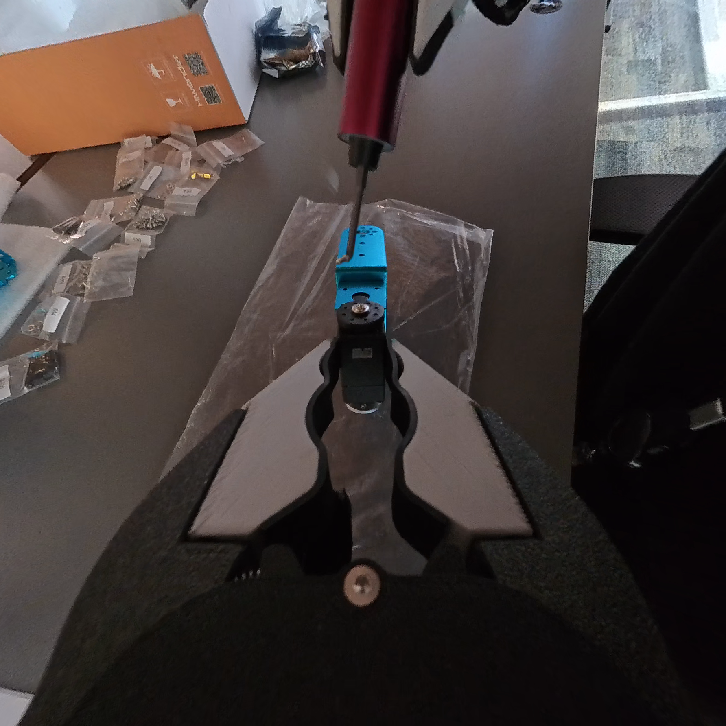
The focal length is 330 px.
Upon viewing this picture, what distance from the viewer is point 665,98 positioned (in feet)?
4.660

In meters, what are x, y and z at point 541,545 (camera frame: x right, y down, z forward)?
(0.033, 0.034, 0.060)

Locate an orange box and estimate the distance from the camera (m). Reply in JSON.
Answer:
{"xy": [103, 84], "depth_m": 0.338}

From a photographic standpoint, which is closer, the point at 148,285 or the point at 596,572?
the point at 596,572

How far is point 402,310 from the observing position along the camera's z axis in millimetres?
238

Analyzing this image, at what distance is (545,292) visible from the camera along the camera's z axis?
0.228m

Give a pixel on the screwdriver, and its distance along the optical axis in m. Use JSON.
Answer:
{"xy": [376, 63], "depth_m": 0.101}

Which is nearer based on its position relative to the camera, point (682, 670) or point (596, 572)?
point (596, 572)

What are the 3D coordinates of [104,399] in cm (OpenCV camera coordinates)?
(-18.7, 2.7, 23.9)

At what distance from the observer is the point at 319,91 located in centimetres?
38.1

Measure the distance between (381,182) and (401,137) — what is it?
65mm

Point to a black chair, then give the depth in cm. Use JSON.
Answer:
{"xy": [674, 362], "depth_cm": 15.4}

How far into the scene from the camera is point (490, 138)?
306 millimetres

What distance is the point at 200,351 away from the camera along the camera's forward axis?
0.246 meters

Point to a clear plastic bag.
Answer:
(433, 278)

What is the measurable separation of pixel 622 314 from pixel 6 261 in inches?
19.88

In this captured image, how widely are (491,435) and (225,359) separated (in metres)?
0.206

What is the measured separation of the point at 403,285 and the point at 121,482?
23.2 cm

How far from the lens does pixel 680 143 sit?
4.244 feet

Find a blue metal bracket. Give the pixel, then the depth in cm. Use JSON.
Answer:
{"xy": [360, 261], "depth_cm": 13.8}

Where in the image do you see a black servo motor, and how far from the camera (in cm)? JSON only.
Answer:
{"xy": [362, 362], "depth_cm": 13.3}

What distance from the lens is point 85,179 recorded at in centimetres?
36.8

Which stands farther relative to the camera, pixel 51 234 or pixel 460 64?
pixel 460 64
